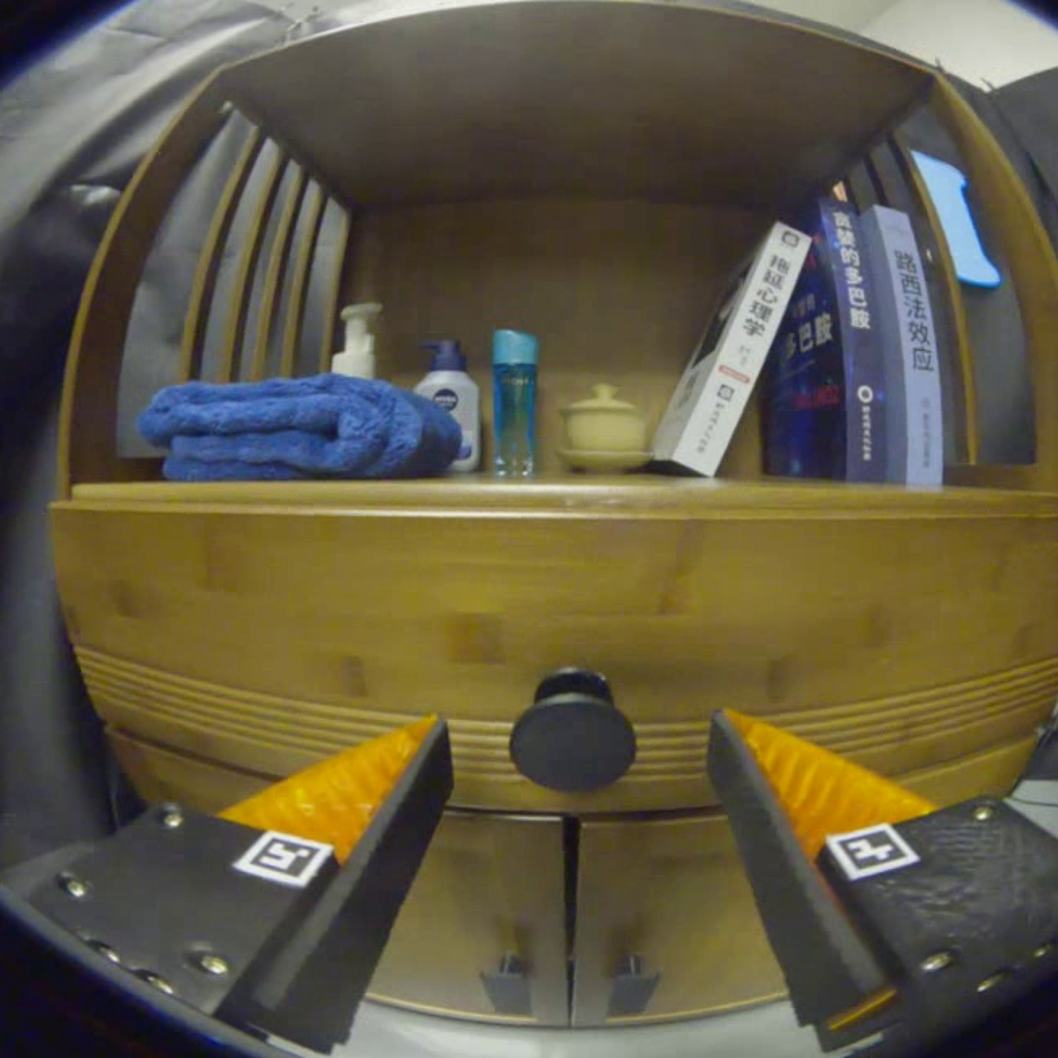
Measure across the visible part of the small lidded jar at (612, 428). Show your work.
True size ~ 7.2 cm
Edges: (562, 428), (647, 428)
Size in pixels = 647 - 562 = 85 px
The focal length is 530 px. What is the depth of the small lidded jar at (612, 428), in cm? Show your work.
Depth = focal length * true size / size in pixels = 530 * 7.2 / 85 = 44.9 cm
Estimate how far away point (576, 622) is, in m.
0.179
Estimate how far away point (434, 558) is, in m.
0.176
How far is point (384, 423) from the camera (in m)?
0.247
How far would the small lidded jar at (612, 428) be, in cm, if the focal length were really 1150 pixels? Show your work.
Depth = focal length * true size / size in pixels = 1150 * 7.2 / 85 = 97.4 cm
